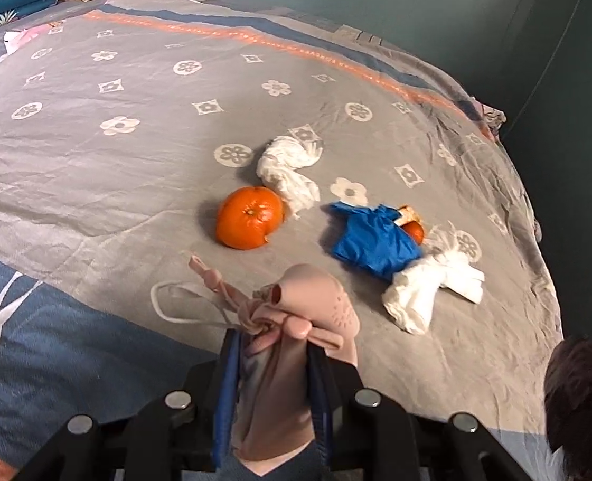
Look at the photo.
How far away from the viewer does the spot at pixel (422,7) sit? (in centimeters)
114.8

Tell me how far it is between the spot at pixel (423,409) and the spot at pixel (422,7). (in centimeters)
162.0

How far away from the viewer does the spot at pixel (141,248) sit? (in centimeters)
23.3

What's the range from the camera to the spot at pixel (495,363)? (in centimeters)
25.5

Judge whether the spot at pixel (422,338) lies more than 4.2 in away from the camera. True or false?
true

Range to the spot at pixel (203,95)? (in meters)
0.413

